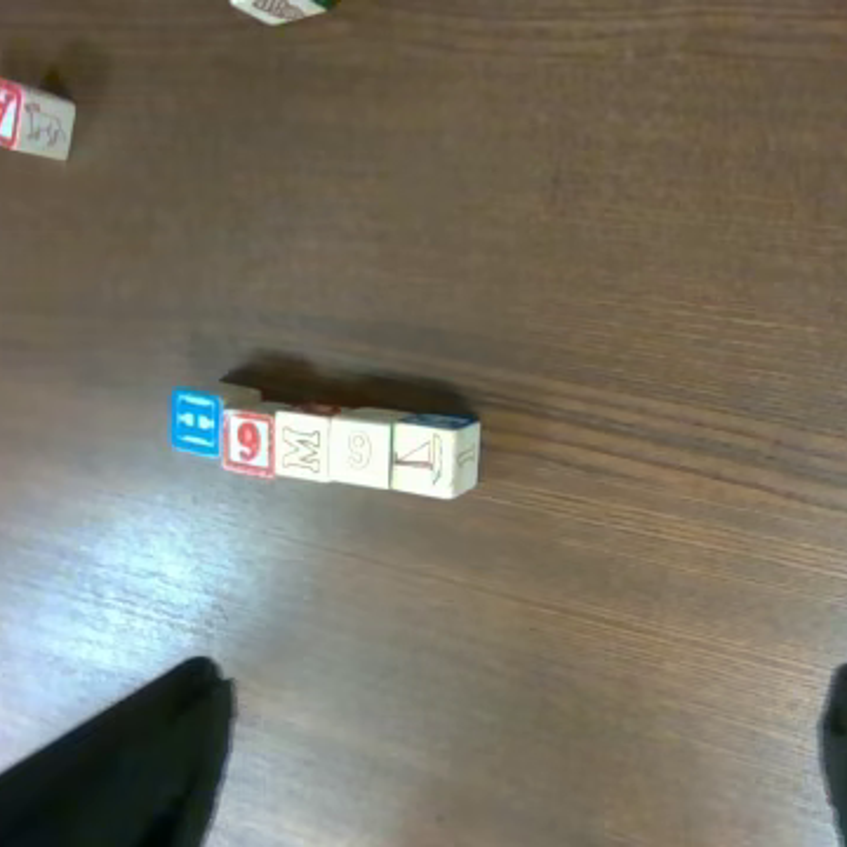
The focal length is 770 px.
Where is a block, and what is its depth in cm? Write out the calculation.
Pixel: (24, 118)
Edge pixels: (14, 150), (32, 87)
Size in the image = √((32 - 14)² + (150 - 87)²) = 66 px
Physical size ≈ 3.3 cm
Depth = focal length × physical size / size in the image = 770 × 3.3 / 66 = 38.5 cm
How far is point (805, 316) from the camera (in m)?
0.30
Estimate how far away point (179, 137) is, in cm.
38.3
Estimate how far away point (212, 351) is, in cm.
39.4
